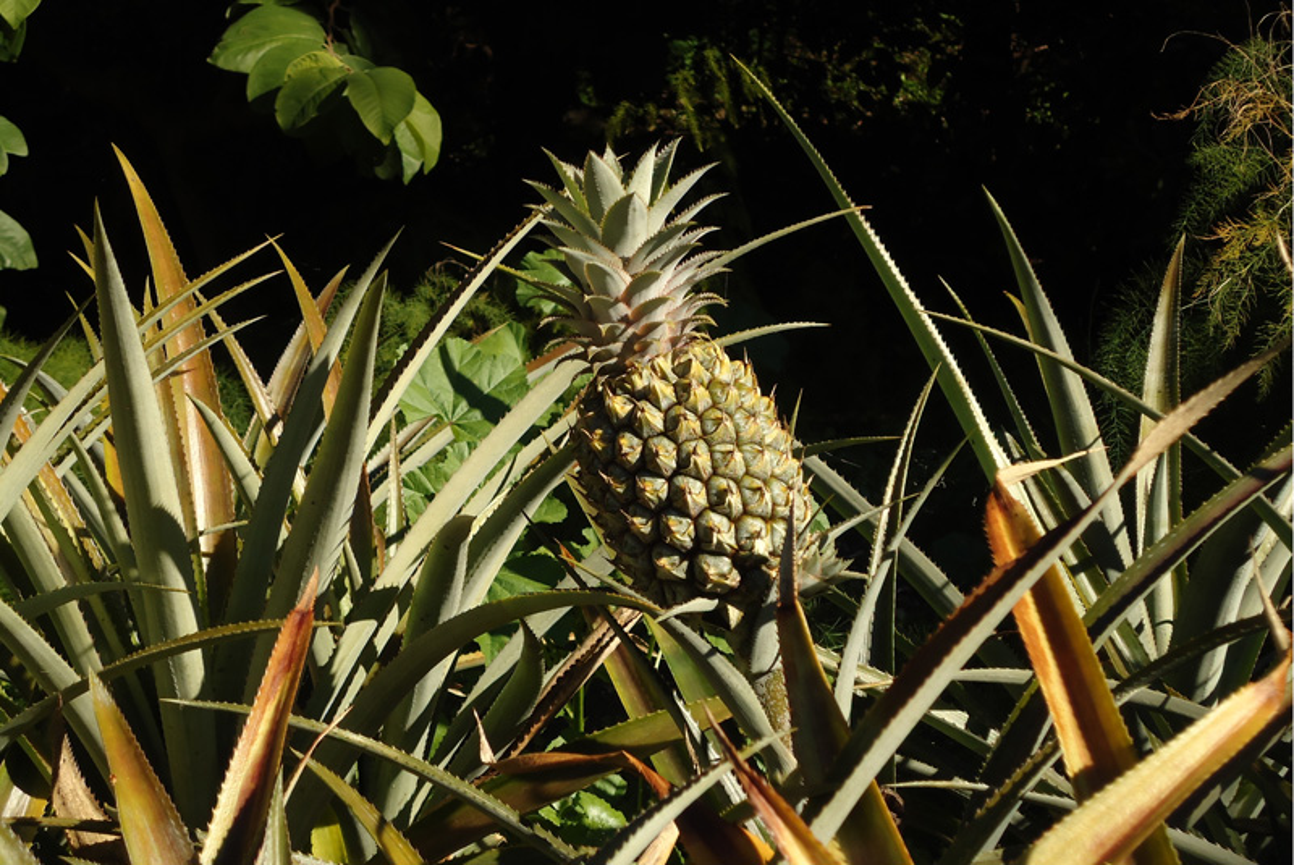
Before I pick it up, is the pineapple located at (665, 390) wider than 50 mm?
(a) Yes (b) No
a
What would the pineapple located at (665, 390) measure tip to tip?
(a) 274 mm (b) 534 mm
a
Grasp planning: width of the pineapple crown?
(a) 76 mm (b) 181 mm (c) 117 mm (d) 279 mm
c
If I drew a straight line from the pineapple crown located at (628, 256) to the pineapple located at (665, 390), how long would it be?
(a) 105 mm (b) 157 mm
a
